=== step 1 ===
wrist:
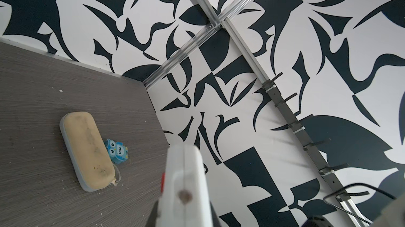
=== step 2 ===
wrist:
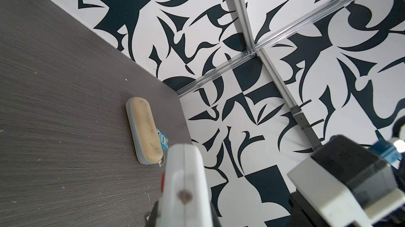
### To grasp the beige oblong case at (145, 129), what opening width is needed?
Around 0.066 m.

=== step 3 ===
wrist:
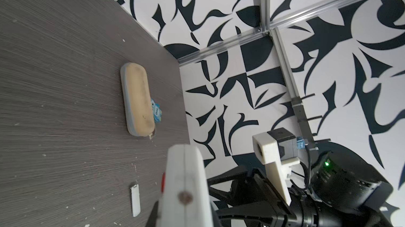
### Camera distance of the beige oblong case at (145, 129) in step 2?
Around 0.469 m.

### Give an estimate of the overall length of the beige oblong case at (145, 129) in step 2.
Around 0.176 m.

